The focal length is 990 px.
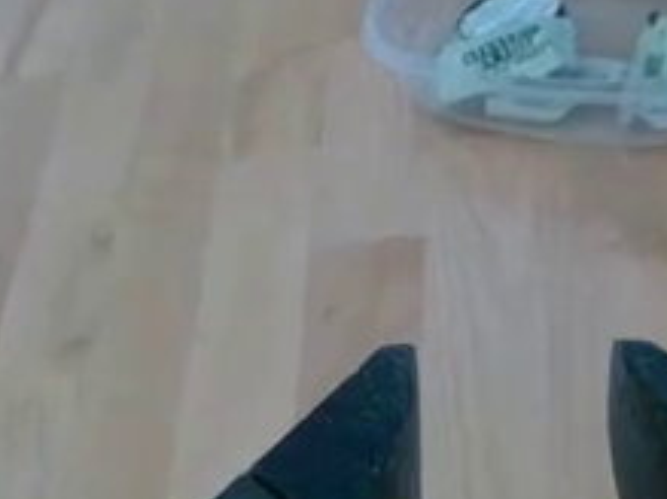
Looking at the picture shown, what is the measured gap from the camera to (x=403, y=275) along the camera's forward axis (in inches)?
15.03

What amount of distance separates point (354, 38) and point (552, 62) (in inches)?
4.09

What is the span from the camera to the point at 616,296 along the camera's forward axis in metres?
0.346

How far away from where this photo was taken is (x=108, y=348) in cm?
41.1

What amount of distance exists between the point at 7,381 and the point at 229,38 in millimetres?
192

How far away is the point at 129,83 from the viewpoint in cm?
49.6

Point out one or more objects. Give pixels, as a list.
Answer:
- clear bin [558,16]

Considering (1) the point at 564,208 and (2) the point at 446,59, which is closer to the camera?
(1) the point at 564,208

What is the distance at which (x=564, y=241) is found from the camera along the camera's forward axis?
14.37 inches

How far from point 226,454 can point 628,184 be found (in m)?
0.181

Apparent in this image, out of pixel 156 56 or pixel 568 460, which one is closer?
pixel 568 460

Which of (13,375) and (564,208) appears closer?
(564,208)

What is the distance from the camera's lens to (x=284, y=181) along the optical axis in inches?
16.87

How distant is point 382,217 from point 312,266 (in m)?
0.034

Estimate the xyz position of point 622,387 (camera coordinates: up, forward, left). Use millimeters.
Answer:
(-14, 100, -30)

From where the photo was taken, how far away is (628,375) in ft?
0.319

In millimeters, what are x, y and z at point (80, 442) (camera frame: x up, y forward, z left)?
(-74, 391, 96)

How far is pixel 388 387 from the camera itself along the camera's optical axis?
0.306 feet
